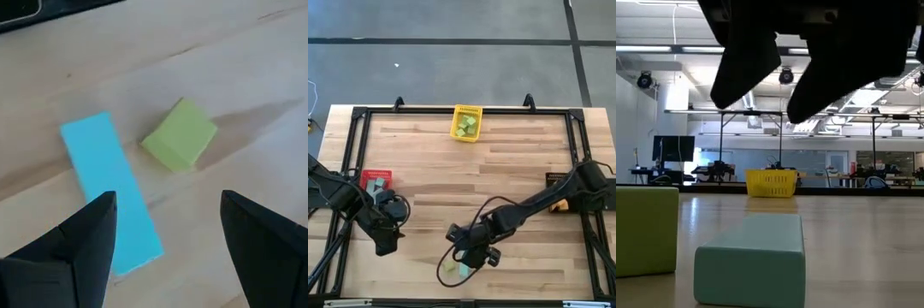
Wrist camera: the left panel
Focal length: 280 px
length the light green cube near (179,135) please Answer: 4.1 centimetres.
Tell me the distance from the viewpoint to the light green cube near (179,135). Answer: 15.9 centimetres.
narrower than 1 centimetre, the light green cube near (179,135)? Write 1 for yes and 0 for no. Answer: 0
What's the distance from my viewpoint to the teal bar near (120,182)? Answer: 15.7 centimetres.
